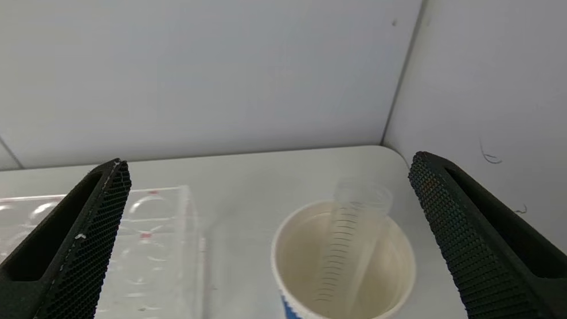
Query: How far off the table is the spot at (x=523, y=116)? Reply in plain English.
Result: Measured up from the table, the spot at (x=523, y=116) is at 0.136 m.
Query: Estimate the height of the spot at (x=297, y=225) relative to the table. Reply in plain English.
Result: Measured up from the table, the spot at (x=297, y=225) is at 0.086 m.
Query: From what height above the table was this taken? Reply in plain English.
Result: The lens's height over the table is 0.277 m.
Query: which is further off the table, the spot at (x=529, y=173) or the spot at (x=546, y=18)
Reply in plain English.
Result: Of the spot at (x=529, y=173) and the spot at (x=546, y=18), the spot at (x=546, y=18) is higher.
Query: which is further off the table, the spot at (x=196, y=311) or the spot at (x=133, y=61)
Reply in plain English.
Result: The one that's higher is the spot at (x=133, y=61).
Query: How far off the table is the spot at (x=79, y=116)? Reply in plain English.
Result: The spot at (x=79, y=116) is 0.055 m above the table.
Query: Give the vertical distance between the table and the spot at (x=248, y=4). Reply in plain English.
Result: The spot at (x=248, y=4) is 0.146 m above the table.
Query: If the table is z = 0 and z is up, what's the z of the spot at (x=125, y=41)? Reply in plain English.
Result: The spot at (x=125, y=41) is 0.125 m above the table.
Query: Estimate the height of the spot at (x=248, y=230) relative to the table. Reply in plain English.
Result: Measured up from the table, the spot at (x=248, y=230) is at 0.000 m.
